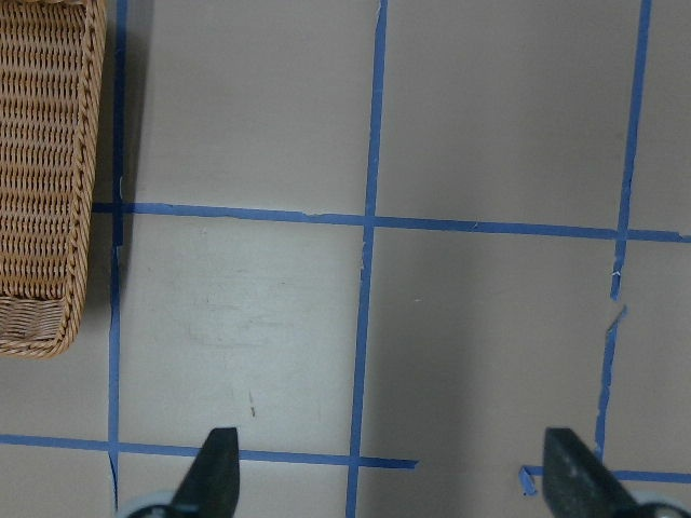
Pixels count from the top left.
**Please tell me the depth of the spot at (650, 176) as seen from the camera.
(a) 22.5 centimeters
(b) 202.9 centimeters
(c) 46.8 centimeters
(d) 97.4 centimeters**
c

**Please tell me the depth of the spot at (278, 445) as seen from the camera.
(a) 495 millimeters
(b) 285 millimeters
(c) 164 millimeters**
a

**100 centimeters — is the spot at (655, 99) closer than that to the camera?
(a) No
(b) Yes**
b

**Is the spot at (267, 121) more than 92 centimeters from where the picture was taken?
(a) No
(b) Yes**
a

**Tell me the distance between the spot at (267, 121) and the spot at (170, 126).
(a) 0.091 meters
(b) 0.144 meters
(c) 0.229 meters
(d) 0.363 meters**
a

